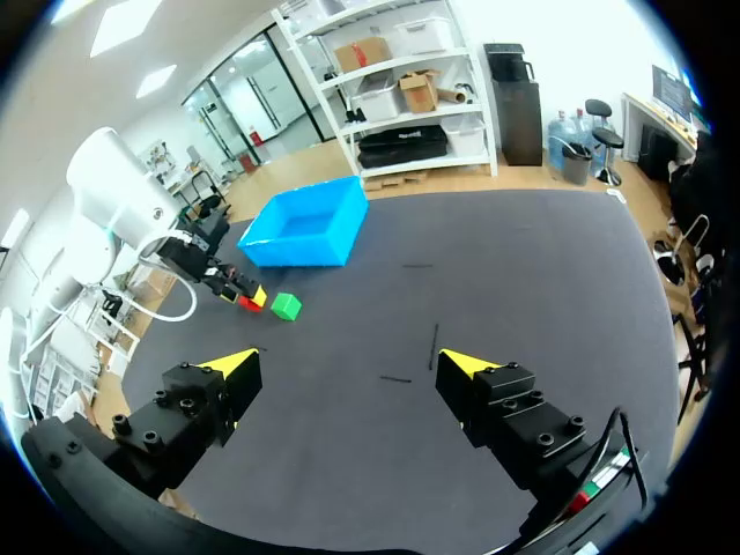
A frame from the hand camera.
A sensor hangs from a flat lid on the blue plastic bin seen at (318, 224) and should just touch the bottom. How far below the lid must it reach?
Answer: 7 centimetres
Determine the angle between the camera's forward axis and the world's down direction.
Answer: 43 degrees
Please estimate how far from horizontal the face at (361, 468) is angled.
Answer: 0 degrees
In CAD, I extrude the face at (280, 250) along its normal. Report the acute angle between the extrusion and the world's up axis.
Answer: 87 degrees
